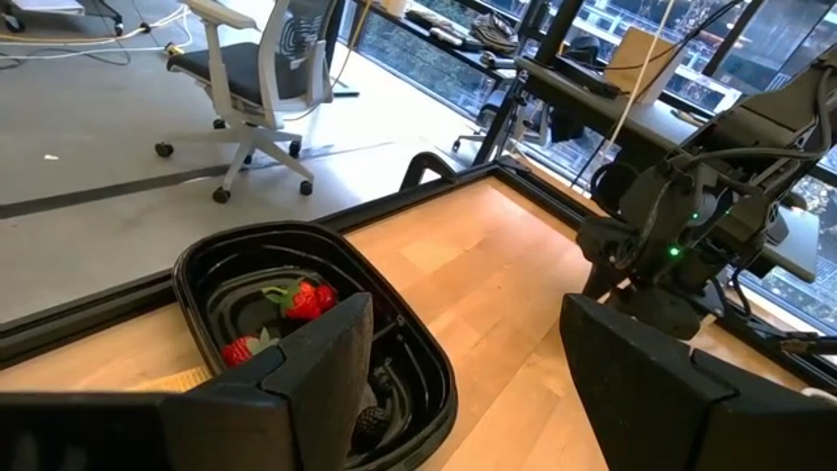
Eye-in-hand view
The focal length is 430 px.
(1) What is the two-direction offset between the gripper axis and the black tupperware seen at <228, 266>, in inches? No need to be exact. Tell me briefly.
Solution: The gripper should go 7 in left and 3 in down.
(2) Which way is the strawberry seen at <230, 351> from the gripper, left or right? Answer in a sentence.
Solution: Measured against the claw, the strawberry seen at <230, 351> lies left.
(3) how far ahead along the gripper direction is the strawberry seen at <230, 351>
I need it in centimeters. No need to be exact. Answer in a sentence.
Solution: Only counting the approach direction, the strawberry seen at <230, 351> is forward of the fingertip plane by 15 cm.
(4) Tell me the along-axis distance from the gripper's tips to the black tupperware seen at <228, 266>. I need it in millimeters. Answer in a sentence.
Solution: The gripper's remaining advance to be level with the black tupperware seen at <228, 266> is 229 mm.
